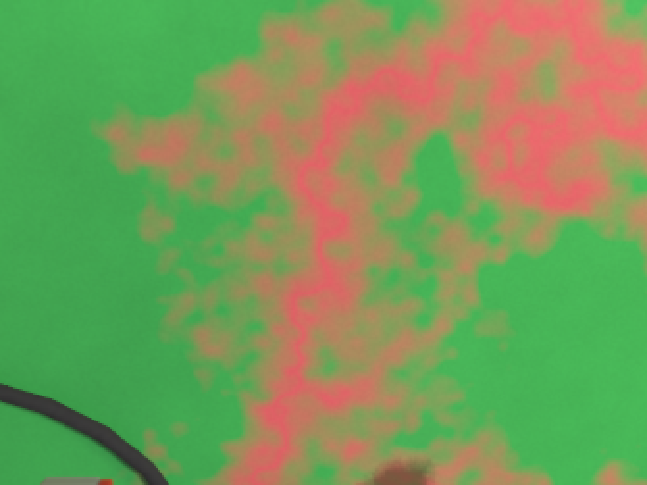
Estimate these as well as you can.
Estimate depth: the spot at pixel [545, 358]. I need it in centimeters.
20.9

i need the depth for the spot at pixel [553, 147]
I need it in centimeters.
18.7

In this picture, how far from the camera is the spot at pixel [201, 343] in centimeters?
20.4

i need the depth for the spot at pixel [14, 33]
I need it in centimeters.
17.4

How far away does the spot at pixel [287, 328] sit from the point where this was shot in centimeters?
20.3

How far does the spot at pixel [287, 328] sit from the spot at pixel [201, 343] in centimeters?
1.9

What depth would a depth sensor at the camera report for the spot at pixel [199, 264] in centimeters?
19.6

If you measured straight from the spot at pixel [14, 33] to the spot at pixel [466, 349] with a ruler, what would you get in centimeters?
11.6

